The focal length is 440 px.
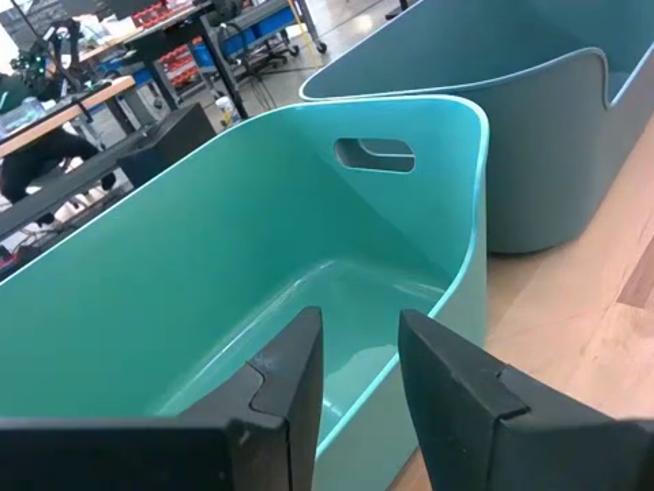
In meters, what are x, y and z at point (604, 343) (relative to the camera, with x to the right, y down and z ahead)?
(0.130, 0.046, 0.207)

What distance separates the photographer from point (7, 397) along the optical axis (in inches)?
8.90

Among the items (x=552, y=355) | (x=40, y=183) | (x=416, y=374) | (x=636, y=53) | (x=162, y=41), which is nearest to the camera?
(x=416, y=374)

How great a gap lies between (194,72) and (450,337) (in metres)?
3.914

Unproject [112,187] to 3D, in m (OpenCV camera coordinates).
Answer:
(-1.270, -0.342, 2.586)

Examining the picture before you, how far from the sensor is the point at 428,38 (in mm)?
403

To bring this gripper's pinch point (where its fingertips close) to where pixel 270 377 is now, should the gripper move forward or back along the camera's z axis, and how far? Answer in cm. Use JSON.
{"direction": "back", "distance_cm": 4.0}

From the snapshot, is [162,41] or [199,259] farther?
[162,41]

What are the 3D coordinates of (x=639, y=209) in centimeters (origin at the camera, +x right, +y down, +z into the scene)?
(18.5, -2.1, 26.1)

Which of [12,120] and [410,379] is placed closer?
[410,379]

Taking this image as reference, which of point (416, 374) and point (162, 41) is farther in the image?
point (162, 41)

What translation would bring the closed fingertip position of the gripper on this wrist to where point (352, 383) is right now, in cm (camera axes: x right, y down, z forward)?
(0.5, 5.6, 13.4)

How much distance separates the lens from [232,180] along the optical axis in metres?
0.289

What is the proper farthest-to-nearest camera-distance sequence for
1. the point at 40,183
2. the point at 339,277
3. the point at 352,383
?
1. the point at 40,183
2. the point at 339,277
3. the point at 352,383

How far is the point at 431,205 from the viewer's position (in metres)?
0.234

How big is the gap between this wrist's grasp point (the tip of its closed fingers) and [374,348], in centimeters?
15.3

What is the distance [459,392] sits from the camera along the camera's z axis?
0.232ft

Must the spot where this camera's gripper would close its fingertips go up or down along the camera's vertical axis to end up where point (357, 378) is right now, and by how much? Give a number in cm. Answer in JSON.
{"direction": "down", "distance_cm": 5.4}

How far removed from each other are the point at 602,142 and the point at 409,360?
0.649ft

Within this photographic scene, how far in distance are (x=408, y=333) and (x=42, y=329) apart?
0.731 ft

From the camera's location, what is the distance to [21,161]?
2.445 m

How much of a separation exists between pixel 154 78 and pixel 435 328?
3.012 meters

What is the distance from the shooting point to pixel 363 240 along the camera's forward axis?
0.979 feet

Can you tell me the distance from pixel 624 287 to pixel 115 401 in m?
0.293

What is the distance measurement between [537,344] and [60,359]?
255 millimetres

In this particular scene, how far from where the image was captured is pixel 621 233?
0.252m

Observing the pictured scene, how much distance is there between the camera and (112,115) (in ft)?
9.239
